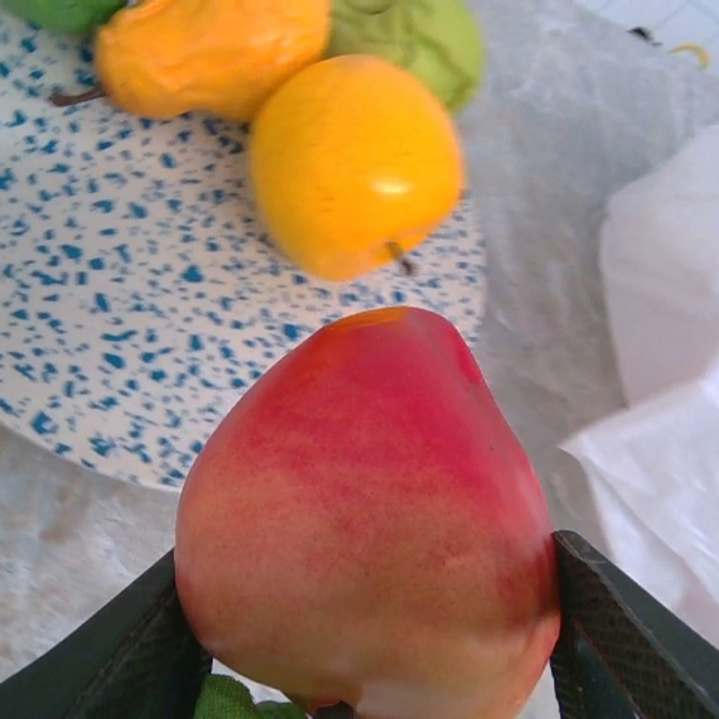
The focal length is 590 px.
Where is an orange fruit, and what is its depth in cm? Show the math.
Position in the image: (355, 150)
Opposite edges: (259, 206), (449, 117)
Size in pixels = √((449 − 259)² + (206 − 117)²) = 210 px
Actual size ≈ 7.4 cm
Distance from the camera = focal length × actual size / size in pixels = 590 × 7.4 / 210 = 20.8 cm
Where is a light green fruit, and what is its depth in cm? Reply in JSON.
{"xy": [429, 38], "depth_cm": 24.0}
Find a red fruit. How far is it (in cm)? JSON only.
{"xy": [366, 545], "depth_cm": 7.0}
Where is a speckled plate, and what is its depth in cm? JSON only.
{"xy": [93, 285], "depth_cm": 19.7}
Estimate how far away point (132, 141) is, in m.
0.22
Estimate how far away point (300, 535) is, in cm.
7.1
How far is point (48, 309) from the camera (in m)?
0.19
